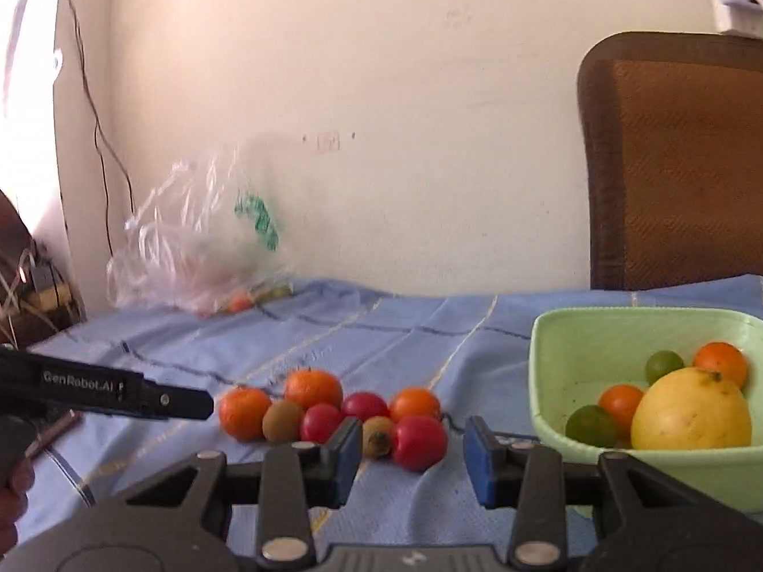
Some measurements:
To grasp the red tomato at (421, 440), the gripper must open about 29 millimeters.
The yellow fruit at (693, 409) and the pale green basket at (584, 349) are 137 millimeters apart.
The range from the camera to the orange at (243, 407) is 265 millimeters.
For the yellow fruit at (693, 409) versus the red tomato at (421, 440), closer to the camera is the yellow fruit.
